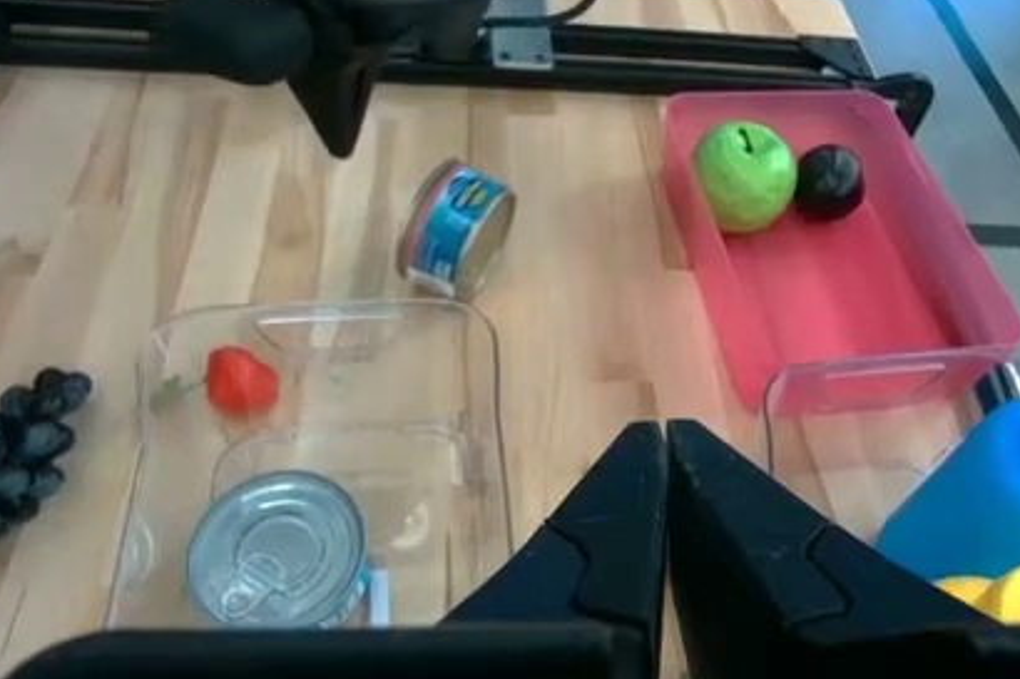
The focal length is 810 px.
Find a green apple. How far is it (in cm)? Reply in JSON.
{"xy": [742, 150], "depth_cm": 57.6}
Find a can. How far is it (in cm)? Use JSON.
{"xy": [454, 235], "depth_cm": 49.2}
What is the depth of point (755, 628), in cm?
6.8
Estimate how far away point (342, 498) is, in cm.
42.1
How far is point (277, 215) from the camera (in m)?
0.576
